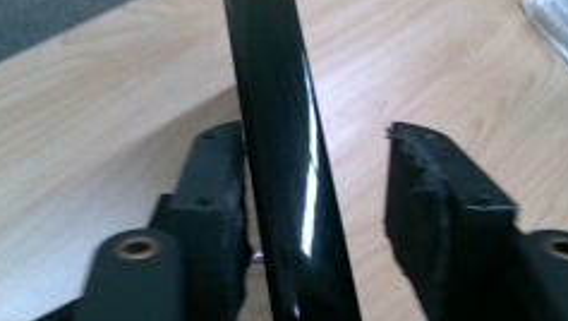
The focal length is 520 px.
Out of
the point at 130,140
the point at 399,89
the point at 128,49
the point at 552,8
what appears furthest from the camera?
the point at 552,8

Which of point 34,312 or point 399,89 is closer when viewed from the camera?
point 34,312

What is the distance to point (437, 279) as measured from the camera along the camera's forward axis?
0.085m

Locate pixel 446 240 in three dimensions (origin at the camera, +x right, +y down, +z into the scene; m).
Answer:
(0.025, 0.013, 0.082)

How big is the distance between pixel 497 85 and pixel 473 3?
0.089 metres

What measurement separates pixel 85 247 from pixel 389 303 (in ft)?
0.711

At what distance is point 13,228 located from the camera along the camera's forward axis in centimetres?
33.1

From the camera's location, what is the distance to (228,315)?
80mm

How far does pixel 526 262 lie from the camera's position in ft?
0.236

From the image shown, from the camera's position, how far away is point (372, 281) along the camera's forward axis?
384mm

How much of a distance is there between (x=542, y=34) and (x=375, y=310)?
332mm

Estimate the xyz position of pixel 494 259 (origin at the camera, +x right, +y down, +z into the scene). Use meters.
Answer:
(0.032, 0.015, 0.081)

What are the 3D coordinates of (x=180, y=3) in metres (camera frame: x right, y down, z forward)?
(-0.085, -0.129, 0.425)

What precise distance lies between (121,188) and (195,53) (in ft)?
0.408

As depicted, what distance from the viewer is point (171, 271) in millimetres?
67

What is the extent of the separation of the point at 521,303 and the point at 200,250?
1.81 inches

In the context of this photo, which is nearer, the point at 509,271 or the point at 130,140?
the point at 509,271

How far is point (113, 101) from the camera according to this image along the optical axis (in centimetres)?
38.0

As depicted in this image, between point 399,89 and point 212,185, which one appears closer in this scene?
point 212,185

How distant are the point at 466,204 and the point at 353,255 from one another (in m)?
0.317

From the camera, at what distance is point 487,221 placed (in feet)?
0.256

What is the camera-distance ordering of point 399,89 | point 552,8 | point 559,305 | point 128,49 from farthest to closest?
point 552,8
point 399,89
point 128,49
point 559,305

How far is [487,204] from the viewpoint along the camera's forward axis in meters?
0.079
